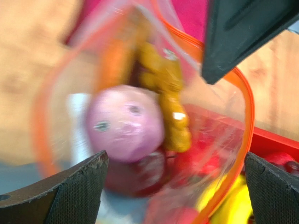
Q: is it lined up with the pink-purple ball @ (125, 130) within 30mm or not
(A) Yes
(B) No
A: (B) No
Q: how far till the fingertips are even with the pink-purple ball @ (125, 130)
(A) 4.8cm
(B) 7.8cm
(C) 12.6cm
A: (A) 4.8cm
